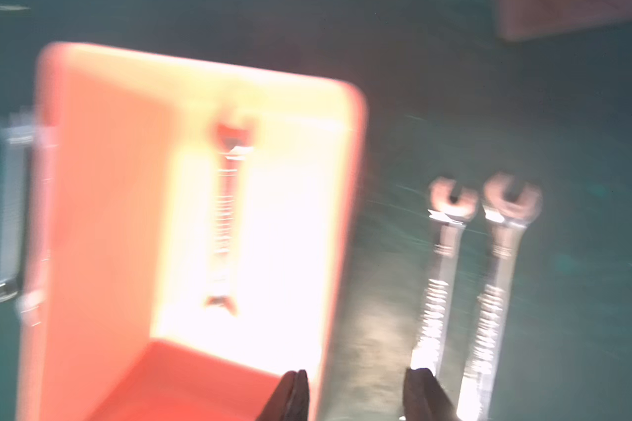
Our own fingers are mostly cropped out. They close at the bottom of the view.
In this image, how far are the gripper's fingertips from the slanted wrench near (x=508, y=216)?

6.3 in

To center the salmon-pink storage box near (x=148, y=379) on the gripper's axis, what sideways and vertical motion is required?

left 6.0 in, then down 5.2 in

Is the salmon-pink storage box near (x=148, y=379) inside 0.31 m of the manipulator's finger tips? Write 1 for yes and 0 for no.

1

